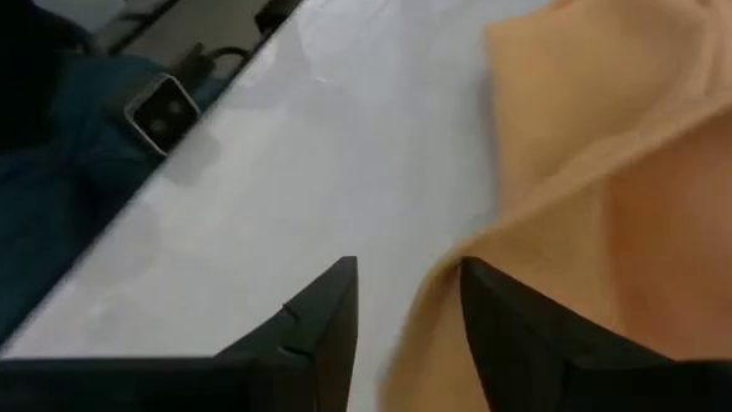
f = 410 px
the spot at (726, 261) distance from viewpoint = 7.1 inches
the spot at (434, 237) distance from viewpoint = 8.8 inches
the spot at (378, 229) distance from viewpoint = 9.1 inches
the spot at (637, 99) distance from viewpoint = 8.9 inches
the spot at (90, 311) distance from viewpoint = 9.2 inches
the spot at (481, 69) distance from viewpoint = 11.2 inches
